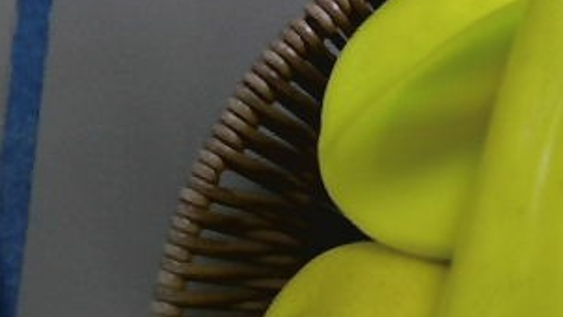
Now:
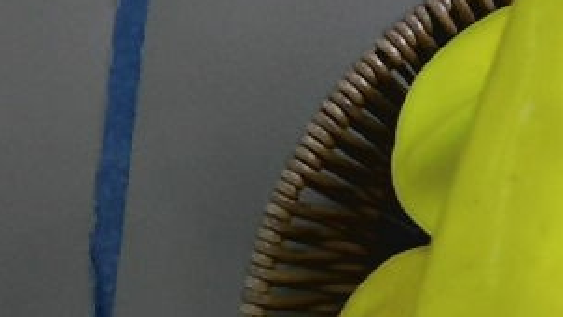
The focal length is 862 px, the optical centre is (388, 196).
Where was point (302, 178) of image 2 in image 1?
[222, 159]
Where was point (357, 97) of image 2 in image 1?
[283, 69]
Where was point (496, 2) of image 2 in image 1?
out of view
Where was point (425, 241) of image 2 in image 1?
[364, 230]
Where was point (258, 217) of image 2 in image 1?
[173, 202]
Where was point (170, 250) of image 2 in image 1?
[81, 240]
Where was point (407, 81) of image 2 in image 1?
[338, 50]
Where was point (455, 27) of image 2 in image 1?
out of view
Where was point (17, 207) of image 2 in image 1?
out of view
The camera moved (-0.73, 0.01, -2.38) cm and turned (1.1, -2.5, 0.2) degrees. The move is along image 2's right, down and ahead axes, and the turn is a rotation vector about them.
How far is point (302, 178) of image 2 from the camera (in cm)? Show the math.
In image 1: (222, 159)
Lens distortion: small
Without the rotation = (222, 159) rotated by (-1.1, 2.5, -0.2) degrees = (261, 176)
Shift in x = 261 - 302 = -41 px
Pixels from centre = 261 - 388 = -127 px
Depth = (focal length * move right - pixels from centre * move ahead) / shift = (862 * (-0.73) - (-127) * (-2.38)) / (-41) = (-629.26 - 302.26) / (-41) = -931.52 / (-41) = 22.7 cm
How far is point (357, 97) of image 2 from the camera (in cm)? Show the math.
In image 1: (283, 69)
Lens distortion: small
Without the rotation = (283, 69) rotated by (-1.1, 2.5, -0.2) degrees = (321, 87)
Shift in x = 321 - 357 = -36 px
Pixels from centre = 321 - 388 = -67 px
Depth = (focal length * move right - pixels from centre * move ahead) / shift = (862 * (-0.73) - (-67) * (-2.38)) / (-36) = (-629.26 - 159.46) / (-36) = -788.72 / (-36) = 21.9 cm
